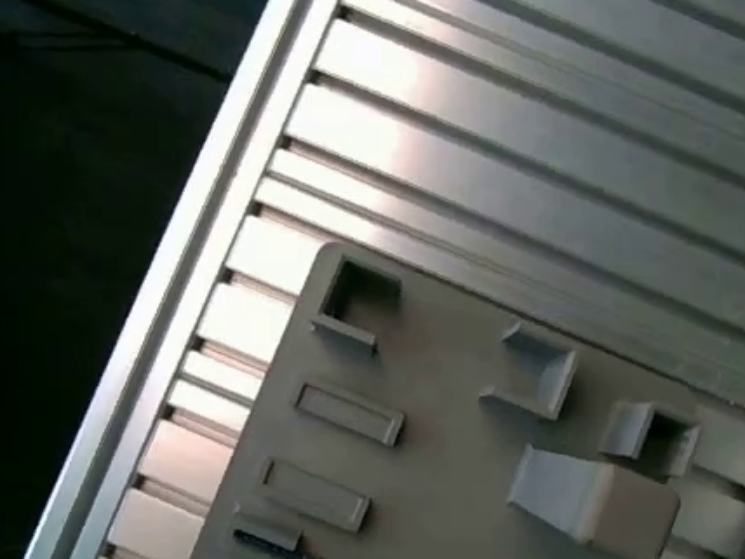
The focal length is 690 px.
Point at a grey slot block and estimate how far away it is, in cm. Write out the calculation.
Location: (618, 512)
Endpoints: (577, 541), (609, 463)
Size in pixels = sqrt((609 - 577)^2 + (541 - 463)^2) = 84 px
Actual size: about 2.8 cm
Depth = focal length * actual size / size in pixels = 690 * 2.8 / 84 = 23.0 cm
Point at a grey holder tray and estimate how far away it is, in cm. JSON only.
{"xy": [364, 516], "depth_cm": 35.9}
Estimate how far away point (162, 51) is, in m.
1.174
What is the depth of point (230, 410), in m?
0.369
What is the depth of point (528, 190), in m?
0.376
